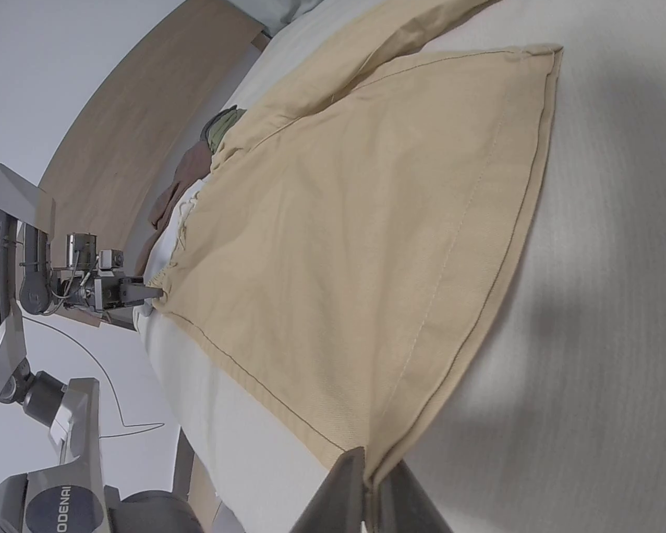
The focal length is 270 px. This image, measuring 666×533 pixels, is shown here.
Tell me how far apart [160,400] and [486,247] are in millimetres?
1315

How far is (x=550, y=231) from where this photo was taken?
0.271 feet

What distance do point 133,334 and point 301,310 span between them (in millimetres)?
1073

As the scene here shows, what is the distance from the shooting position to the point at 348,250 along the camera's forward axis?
14.6 cm

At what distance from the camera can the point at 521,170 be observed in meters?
0.094

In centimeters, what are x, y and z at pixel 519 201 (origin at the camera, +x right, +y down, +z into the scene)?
(7.1, -2.8, 9.0)

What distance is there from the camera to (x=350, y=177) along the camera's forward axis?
0.167 metres

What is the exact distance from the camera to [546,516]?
4.6cm

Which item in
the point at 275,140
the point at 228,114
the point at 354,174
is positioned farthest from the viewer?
the point at 228,114

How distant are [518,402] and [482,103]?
13.8 cm

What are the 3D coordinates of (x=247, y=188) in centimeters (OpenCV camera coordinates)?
(-9.1, -8.4, 28.4)

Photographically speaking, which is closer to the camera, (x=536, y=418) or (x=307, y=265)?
(x=536, y=418)

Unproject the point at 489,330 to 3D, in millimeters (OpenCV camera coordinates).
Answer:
(56, 22, 84)

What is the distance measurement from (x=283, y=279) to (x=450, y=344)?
117 millimetres

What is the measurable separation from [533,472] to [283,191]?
8.96 inches

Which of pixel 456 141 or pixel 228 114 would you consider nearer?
pixel 456 141

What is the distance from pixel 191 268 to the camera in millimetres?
321

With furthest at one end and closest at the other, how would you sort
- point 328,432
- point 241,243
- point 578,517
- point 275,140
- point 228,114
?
point 228,114 → point 275,140 → point 241,243 → point 328,432 → point 578,517

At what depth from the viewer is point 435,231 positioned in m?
0.109

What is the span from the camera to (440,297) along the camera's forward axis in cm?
9.7

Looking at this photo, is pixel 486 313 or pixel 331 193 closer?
pixel 486 313

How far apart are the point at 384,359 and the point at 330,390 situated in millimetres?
34

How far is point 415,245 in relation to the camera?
0.114 m
